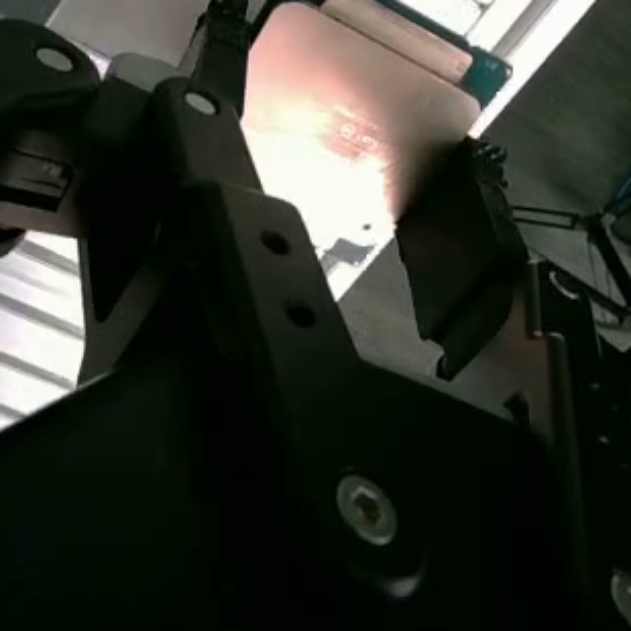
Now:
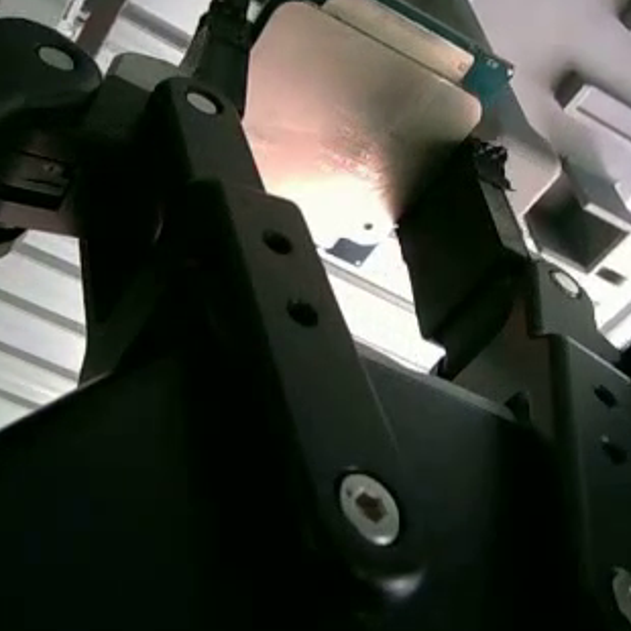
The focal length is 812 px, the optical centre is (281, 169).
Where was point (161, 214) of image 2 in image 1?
on the gripper
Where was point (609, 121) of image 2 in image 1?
out of view
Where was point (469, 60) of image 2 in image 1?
moved
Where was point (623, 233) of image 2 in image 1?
hidden
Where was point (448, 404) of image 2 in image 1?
on the gripper
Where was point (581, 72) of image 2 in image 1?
out of view
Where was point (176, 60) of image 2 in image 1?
out of view
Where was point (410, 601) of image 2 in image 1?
on the gripper
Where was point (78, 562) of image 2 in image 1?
on the gripper
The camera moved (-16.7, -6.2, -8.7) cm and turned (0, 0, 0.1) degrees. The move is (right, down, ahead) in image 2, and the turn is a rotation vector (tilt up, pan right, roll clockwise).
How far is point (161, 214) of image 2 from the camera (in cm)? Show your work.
In image 1: it moves with the camera, so can't triangulate
Estimated depth ≈ 9.8 cm
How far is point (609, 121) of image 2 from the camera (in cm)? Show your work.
In image 1: out of view, so can't triangulate
Estimated depth ≈ 39.2 cm
